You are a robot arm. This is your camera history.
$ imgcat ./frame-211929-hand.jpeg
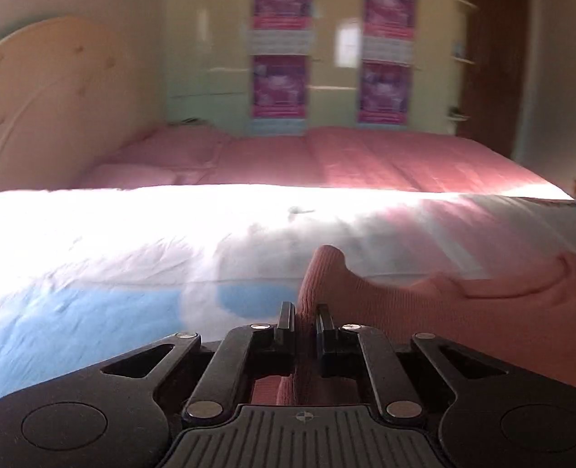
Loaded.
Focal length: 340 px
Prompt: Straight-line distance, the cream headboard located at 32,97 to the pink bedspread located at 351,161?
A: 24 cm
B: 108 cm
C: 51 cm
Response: B: 108 cm

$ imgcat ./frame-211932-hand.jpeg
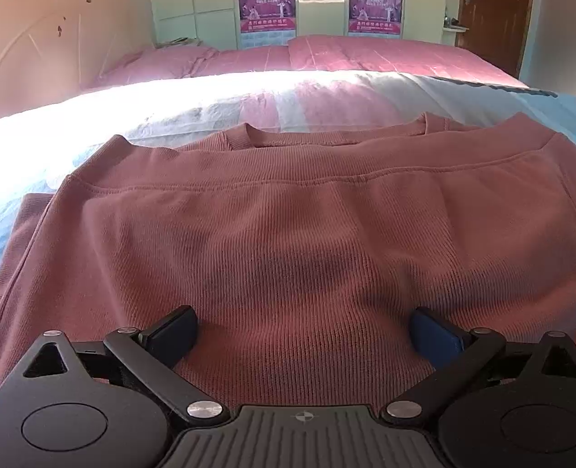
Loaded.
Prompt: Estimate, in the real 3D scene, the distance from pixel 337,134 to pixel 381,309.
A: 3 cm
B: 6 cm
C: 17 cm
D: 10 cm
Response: C: 17 cm

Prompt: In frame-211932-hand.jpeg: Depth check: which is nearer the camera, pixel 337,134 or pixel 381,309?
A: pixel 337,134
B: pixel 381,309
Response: B: pixel 381,309

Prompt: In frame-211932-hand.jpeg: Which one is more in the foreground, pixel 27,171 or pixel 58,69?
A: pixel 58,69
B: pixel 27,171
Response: B: pixel 27,171

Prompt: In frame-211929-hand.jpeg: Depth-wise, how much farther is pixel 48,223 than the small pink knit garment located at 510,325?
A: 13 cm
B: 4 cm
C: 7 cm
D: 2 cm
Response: A: 13 cm

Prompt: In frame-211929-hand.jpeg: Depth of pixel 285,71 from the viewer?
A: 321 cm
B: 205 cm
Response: B: 205 cm

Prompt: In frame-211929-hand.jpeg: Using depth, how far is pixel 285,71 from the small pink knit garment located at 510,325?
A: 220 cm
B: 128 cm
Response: A: 220 cm

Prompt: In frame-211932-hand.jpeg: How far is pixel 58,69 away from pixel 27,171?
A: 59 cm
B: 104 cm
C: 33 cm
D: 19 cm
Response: B: 104 cm

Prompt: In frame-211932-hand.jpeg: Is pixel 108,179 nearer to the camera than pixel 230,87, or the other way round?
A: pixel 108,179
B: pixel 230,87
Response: A: pixel 108,179

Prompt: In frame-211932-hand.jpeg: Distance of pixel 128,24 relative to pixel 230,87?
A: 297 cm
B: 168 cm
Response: B: 168 cm

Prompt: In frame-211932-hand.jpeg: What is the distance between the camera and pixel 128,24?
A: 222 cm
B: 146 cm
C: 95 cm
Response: B: 146 cm

